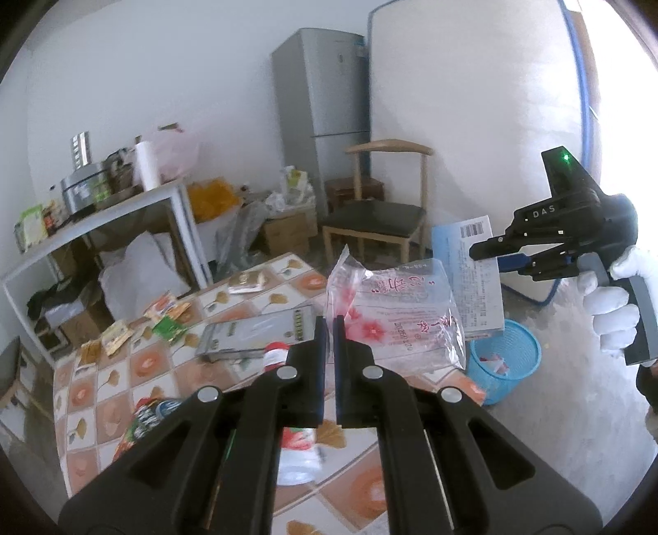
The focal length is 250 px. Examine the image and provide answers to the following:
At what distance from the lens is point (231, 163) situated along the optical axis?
1.962 metres

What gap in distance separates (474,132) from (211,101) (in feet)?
6.530

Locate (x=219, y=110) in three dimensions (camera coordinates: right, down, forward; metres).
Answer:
(-0.953, -1.295, 1.729)

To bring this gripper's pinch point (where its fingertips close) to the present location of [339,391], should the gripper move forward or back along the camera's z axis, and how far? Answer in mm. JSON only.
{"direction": "back", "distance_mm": 54}

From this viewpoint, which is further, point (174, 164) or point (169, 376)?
point (174, 164)

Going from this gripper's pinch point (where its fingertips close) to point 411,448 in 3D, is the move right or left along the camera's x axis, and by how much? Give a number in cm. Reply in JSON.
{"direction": "right", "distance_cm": 1.9}

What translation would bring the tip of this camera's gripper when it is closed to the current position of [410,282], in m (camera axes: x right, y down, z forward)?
(0.055, -0.021, 0.039)

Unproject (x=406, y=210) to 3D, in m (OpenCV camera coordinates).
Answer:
(0.345, -0.242, 1.114)

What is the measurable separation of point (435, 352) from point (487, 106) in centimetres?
136.3

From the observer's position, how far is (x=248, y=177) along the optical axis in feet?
6.835

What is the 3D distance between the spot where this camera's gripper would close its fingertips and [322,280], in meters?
0.436

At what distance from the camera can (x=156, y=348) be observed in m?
0.393

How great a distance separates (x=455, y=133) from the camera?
1144 millimetres

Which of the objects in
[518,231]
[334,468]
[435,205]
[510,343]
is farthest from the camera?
[435,205]

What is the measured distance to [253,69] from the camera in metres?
1.694

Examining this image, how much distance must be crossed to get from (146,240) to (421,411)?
5.253 ft

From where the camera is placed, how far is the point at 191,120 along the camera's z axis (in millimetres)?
1644

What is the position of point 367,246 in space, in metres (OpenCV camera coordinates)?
(0.244, -0.111, 1.720)

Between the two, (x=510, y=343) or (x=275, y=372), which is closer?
(x=275, y=372)

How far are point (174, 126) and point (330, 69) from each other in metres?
1.328

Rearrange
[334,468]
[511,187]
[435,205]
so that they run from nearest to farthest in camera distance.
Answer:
1. [334,468]
2. [511,187]
3. [435,205]

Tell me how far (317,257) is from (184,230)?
96.4 centimetres

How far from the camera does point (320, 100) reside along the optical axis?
1.552 metres

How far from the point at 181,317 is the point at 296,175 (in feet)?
5.311

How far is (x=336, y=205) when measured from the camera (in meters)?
1.492

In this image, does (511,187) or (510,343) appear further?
(511,187)

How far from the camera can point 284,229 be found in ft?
5.296
